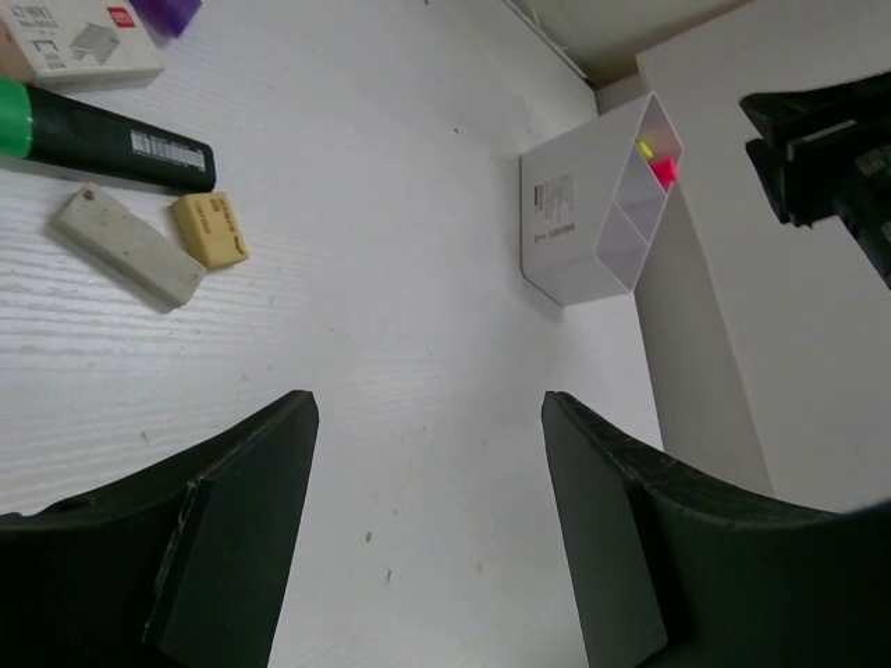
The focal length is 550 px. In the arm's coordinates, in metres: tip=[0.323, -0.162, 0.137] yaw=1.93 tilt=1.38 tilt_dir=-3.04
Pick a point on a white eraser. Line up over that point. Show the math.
White eraser: pixel (93, 219)
Spot straight below the gripper: (187, 452)
Error right in the picture ≈ -0.057 m
Error up in the picture ≈ 0.079 m
Picture right, in the arm's axes = (cos(yaw), sin(yaw)) = (cos(1.93), sin(1.93)) = (-0.352, 0.936)
Picture up, in the arm's axes = (-sin(yaw), cos(yaw)) = (-0.936, -0.352)
Move = error right × picture right + error up × picture up = -0.057 × (-0.352, 0.936) + 0.079 × (-0.936, -0.352) = (-0.054, -0.081) m
Goal = tip + move = (0.323, -0.162) + (-0.054, -0.081) = (0.269, -0.243) m
Length of the move = √((-0.054)² + (-0.081)²) = 0.097 m
Lined up before the move (within 0.02 m)? 0.097 ≥ 0.02, so no
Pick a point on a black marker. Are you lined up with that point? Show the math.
Black marker: pixel (48, 128)
Spot straight below the gripper: (187, 452)
Error right in the picture ≈ -0.079 m
Error up in the picture ≈ 0.102 m
Picture right, in the arm's axes = (cos(yaw), sin(yaw)) = (cos(1.93), sin(1.93)) = (-0.352, 0.936)
Picture up, in the arm's axes = (-sin(yaw), cos(yaw)) = (-0.936, -0.352)
Move = error right × picture right + error up × picture up = -0.079 × (-0.352, 0.936) + 0.102 × (-0.936, -0.352) = (-0.068, -0.110) m
Goal = tip + move = (0.323, -0.162) + (-0.068, -0.110) = (0.255, -0.272) m
Length of the move = √((-0.068)² + (-0.110)²) = 0.129 m
Lined up (within 0.02 m)? 0.129 ≥ 0.02, so no
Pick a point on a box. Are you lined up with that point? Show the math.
Box: pixel (595, 198)
Spot straight below the gripper: (187, 452)
Error right in the picture ≈ 0.280 m
Error up in the picture ≈ 0.244 m
Picture right, in the arm's axes = (cos(yaw), sin(yaw)) = (cos(1.93), sin(1.93)) = (-0.352, 0.936)
Picture up, in the arm's axes = (-sin(yaw), cos(yaw)) = (-0.936, -0.352)
Move = error right × picture right + error up × picture up = 0.280 × (-0.352, 0.936) + 0.244 × (-0.936, -0.352) = (-0.327, 0.176) m
Goal = tip + move = (0.323, -0.162) + (-0.327, 0.176) = (-0.004, 0.014) m
Length of the move = √((-0.327)² + 0.176²) = 0.371 m
Lined up (within 0.02 m)? 0.371 ≥ 0.02, so no
